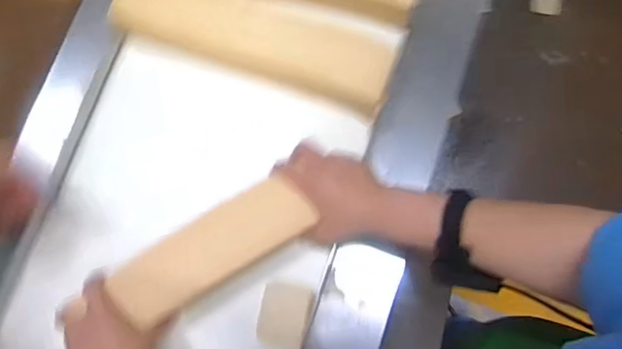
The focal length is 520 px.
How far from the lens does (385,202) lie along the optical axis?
55.1 cm

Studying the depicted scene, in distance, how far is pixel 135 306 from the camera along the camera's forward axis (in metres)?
0.585

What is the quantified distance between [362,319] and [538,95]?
5.462 ft

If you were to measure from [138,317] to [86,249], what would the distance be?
0.543ft

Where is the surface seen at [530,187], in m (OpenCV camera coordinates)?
(0.876, 0.051, 2.100)

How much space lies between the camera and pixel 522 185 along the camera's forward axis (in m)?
2.106

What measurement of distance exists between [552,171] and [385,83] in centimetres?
165.7

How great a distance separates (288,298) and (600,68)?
173.8cm

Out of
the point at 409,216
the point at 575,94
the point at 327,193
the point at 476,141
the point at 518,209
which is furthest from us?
the point at 575,94

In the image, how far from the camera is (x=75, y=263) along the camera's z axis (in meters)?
0.690

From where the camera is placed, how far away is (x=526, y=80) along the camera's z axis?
198.7 centimetres

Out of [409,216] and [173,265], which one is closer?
[409,216]

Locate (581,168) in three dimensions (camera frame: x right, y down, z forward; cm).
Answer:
(101.1, -2.3, 197.7)

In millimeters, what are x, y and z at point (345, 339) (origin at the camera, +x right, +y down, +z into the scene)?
(40, 193, 606)

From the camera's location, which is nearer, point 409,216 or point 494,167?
point 409,216

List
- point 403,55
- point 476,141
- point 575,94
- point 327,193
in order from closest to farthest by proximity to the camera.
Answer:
point 327,193 < point 403,55 < point 476,141 < point 575,94

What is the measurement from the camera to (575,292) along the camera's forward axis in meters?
0.434

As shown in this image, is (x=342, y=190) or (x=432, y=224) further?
(x=342, y=190)

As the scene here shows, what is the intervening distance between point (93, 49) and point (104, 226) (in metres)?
0.255

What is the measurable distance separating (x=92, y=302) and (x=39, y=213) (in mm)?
180

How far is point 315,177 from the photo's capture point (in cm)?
59.9

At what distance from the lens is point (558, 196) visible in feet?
6.701

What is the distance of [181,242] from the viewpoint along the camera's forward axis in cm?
61.2
